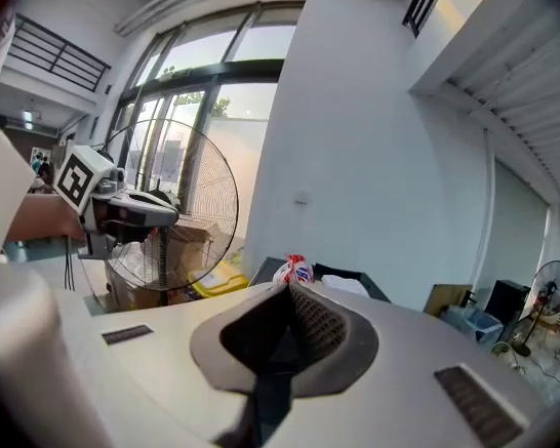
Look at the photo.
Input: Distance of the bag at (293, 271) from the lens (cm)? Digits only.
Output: 54.7
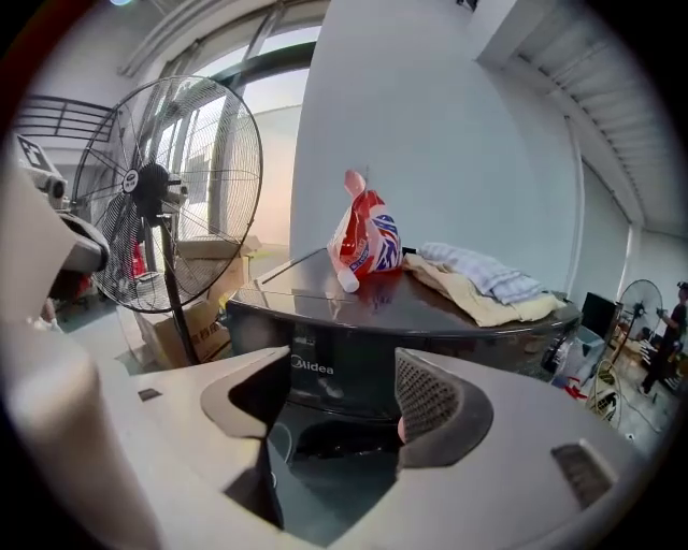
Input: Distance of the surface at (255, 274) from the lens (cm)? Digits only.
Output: 121.4
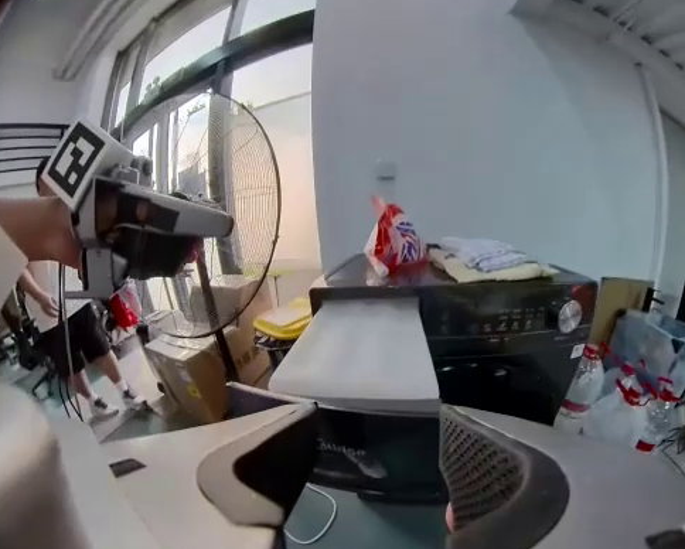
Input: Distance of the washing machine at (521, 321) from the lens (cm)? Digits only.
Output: 29.9
